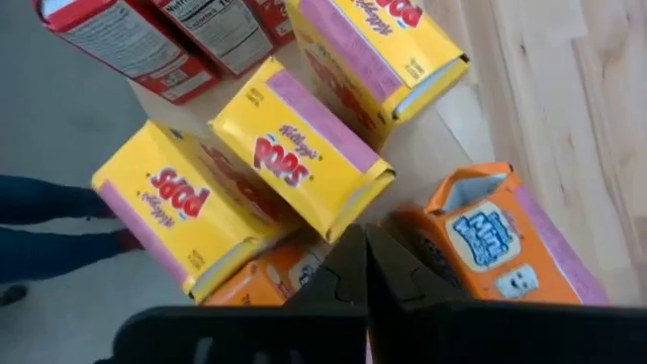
How far above or below the gripper's pointing line is the red cereal box at (x=218, y=23) in the wrist camera image?
up 7.7 cm
left shift needed to align gripper with the red cereal box at (x=218, y=23)? (Y/N)
Y
